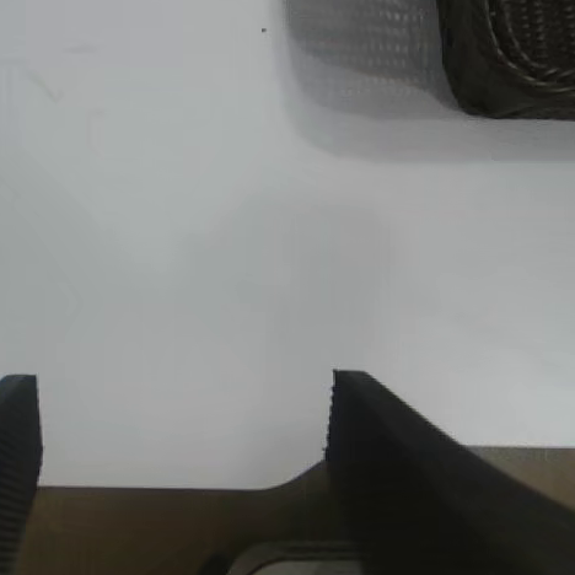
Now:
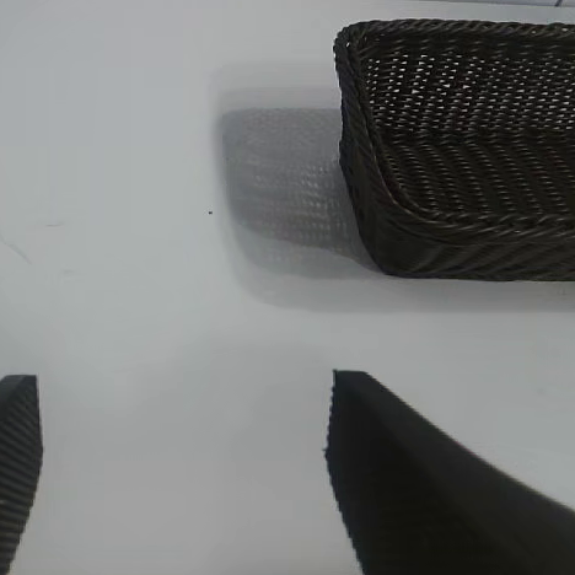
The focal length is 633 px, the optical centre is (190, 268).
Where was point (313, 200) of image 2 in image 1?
[391, 10]
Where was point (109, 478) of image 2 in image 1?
[152, 347]
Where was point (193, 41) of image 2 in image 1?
out of view
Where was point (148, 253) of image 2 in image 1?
[189, 87]
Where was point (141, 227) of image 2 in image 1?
[182, 52]
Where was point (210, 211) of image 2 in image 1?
[264, 29]
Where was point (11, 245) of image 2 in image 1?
[33, 76]
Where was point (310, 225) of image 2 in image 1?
[383, 46]
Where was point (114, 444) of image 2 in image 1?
[156, 312]
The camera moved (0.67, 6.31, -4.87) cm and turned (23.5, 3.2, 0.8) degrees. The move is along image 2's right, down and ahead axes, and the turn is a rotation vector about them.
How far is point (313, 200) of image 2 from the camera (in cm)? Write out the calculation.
In image 1: (391, 10)
Lens distortion: small
With the camera's turn undone = (391, 10) rotated by (-23.5, -3.2, -0.8) degrees = (338, 282)
Shift in y = 282 - 200 = 82 px
Pixels from centre = 282 - 268 = 14 px
Depth = (focal length · move down - pixels from centre · move ahead) / shift = (633 · 6.31 - 14 · (-4.87)) / 82 = (3994.23 - (-68.18)) / 82 = 4062.41 / 82 = 49.5 cm
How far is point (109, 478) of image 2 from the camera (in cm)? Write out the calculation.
In image 1: (152, 347)
Lens distortion: small
With the camera's turn undone = (152, 347) rotated by (-23.5, -3.2, -0.8) degrees = (111, 645)
Shift in y = 645 - 478 = 167 px
Pixels from centre = 645 - 268 = 377 px
Depth = (focal length · move down - pixels from centre · move ahead) / shift = (633 · 6.31 - 377 · (-4.87)) / 167 = (3994.23 - (-1835.99)) / 167 = 5830.22 / 167 = 34.9 cm
